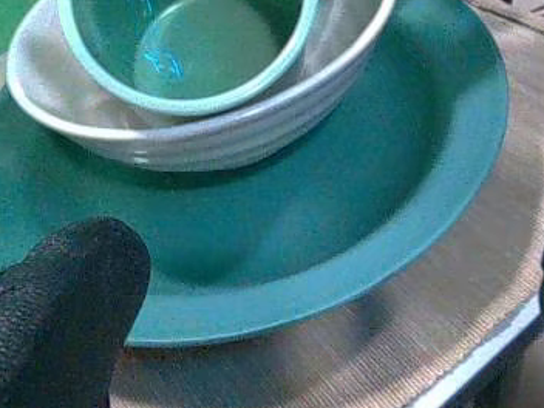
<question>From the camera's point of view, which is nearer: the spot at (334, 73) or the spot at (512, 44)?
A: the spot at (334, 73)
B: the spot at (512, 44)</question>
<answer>A</answer>
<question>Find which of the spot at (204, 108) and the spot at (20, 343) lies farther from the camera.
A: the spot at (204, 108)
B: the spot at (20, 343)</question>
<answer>A</answer>
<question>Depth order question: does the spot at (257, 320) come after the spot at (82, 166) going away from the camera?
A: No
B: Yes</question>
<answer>A</answer>
